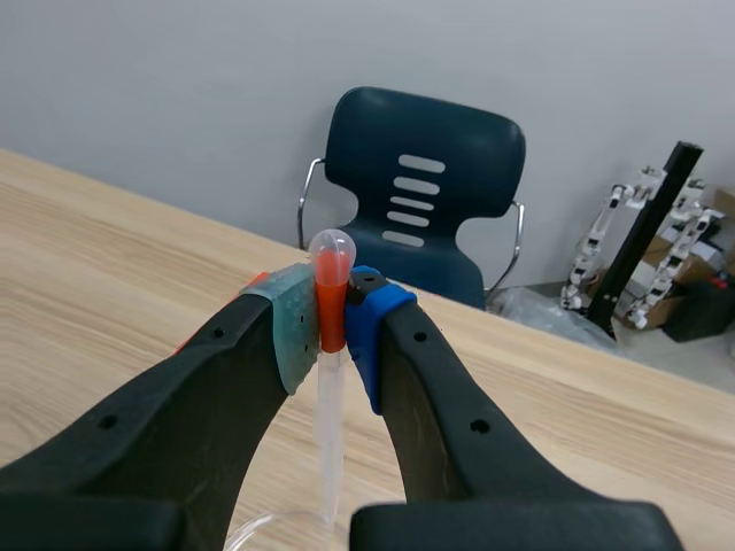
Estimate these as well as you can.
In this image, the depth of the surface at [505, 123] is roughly 1007 mm.
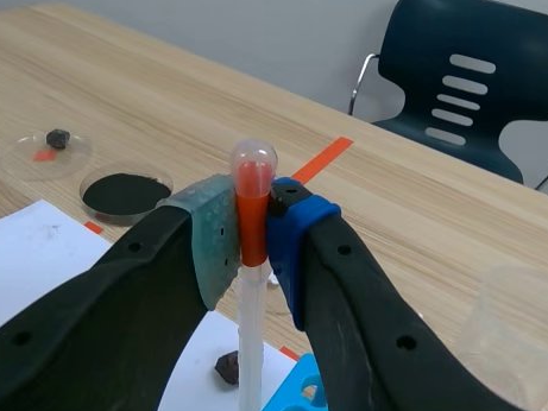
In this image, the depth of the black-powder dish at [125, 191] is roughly 483 mm.
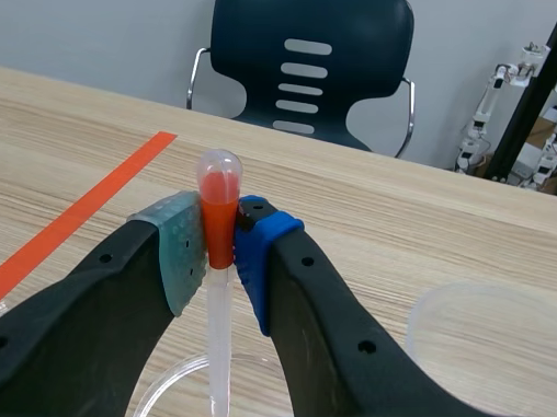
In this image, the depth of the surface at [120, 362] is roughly 82 mm.
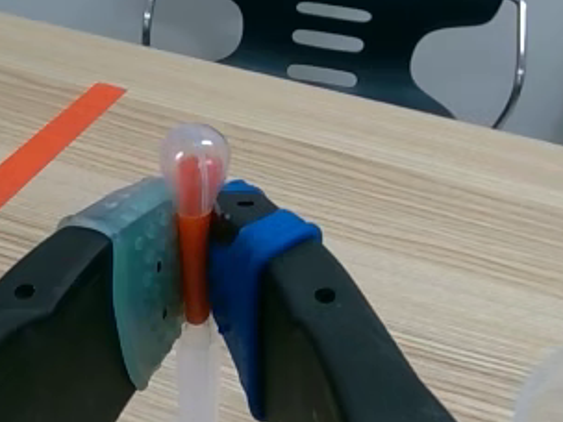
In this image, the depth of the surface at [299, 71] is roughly 1144 mm.
